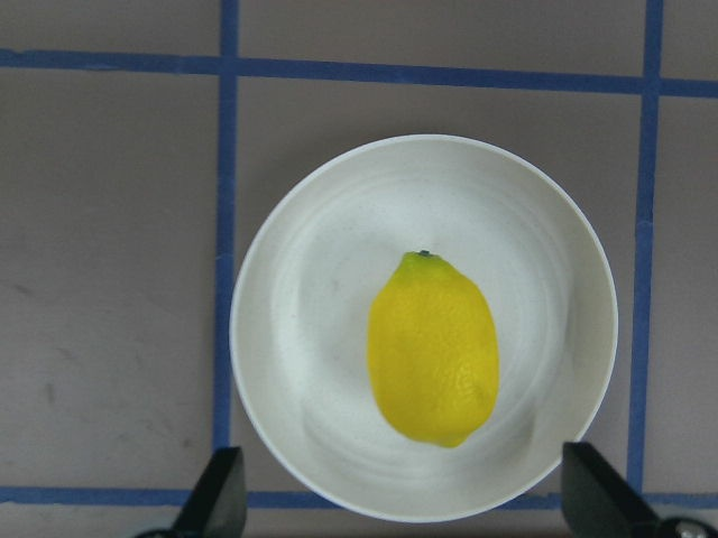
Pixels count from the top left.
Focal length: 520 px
For this image, determine the depth of pixel 272,425.

269 mm

Let me know the depth of pixel 338,50.

278 mm

Estimate depth: pixel 590,276.

272 mm

What is the depth value of pixel 619,165?

288 mm

Camera-to-pixel 285,160 range?

281 mm

Give me the range from the camera to pixel 554,400.

283 mm

